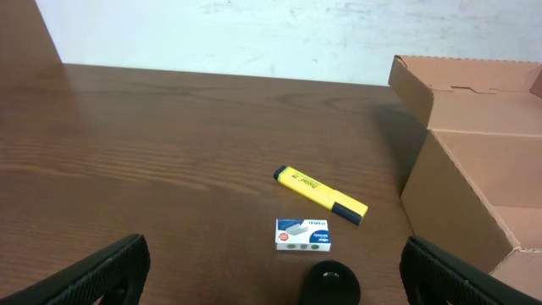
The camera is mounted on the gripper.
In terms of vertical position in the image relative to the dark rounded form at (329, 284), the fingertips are further up.
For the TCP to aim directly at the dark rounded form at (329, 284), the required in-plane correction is 4.8 cm to the right and 12.7 cm down.
